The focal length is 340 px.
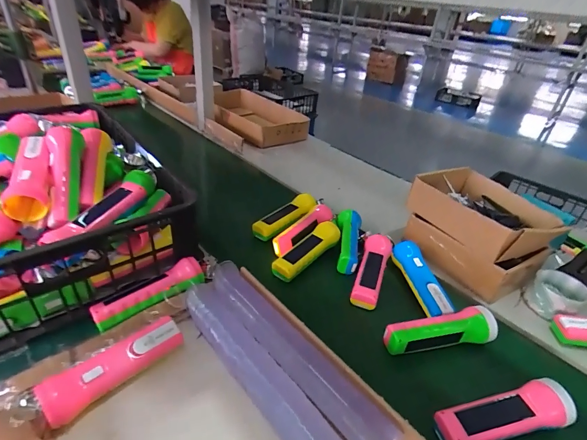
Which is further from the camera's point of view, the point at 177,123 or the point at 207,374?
the point at 177,123

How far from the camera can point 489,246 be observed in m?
0.575

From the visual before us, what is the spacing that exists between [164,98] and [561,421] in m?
1.409

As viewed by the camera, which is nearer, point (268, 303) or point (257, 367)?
point (257, 367)

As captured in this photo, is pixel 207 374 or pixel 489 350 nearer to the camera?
pixel 207 374

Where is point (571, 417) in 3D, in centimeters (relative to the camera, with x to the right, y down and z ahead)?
(32.7, 23.2, 40.3)

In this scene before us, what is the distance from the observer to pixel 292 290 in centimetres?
65.9

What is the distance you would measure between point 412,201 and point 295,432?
18.82 inches

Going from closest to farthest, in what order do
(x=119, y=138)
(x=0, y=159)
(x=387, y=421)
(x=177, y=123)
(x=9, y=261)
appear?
(x=387, y=421), (x=9, y=261), (x=0, y=159), (x=119, y=138), (x=177, y=123)

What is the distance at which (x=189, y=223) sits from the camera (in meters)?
0.552

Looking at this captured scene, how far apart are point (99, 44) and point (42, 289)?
2302 millimetres

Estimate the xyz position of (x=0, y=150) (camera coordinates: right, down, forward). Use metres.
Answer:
(-0.472, -0.111, 0.551)

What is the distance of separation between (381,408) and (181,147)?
3.986 feet

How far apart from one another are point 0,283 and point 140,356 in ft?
0.694

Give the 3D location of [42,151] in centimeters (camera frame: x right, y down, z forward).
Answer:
(-39.2, -10.7, 53.5)

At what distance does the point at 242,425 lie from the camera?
0.391m

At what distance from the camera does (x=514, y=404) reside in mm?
410

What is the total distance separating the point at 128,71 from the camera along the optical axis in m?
1.841

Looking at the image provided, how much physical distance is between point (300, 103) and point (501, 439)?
2181mm

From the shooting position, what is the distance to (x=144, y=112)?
4.704 ft

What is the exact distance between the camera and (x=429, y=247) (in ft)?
2.285

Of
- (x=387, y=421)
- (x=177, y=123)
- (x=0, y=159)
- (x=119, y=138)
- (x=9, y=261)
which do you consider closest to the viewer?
(x=387, y=421)

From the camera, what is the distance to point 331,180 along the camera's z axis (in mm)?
1002
